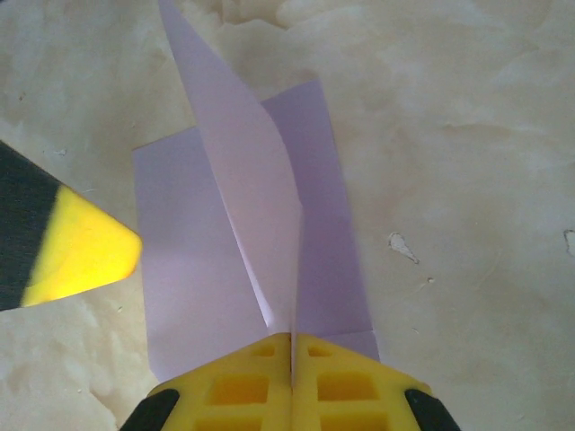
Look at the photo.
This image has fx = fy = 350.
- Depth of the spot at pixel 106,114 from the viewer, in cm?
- approx. 18.4 centimetres
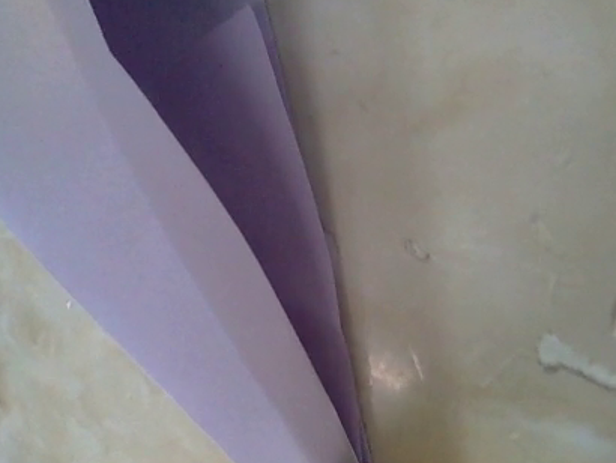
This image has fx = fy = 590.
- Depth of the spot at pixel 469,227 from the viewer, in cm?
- approx. 7.8 centimetres
